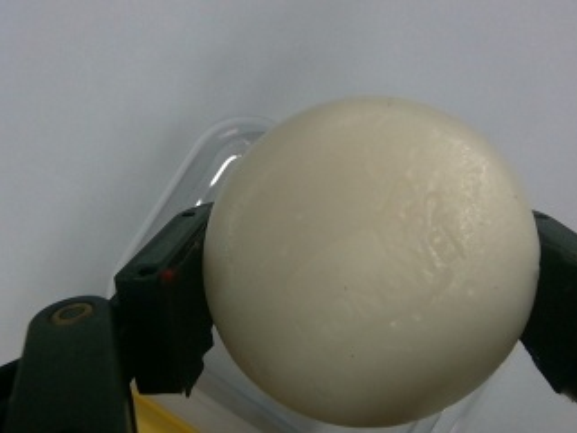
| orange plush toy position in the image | Not found |
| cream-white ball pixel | (368, 262) |
